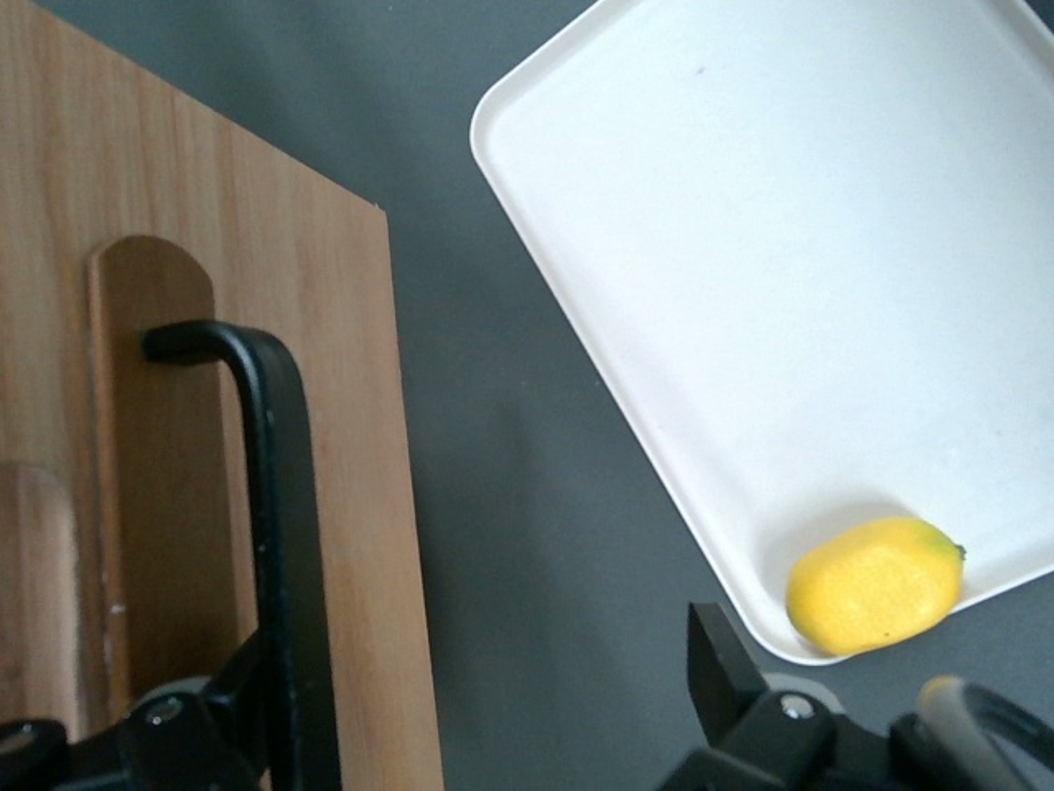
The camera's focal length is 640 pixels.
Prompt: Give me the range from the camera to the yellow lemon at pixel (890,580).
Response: 0.289 meters.

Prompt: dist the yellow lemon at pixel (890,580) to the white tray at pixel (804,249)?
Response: 0.173 meters.

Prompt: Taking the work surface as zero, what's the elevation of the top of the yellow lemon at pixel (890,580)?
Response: 0.045 meters.

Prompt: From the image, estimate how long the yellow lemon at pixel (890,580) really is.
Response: 0.081 meters.

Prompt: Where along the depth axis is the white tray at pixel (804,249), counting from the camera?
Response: 0.342 meters.

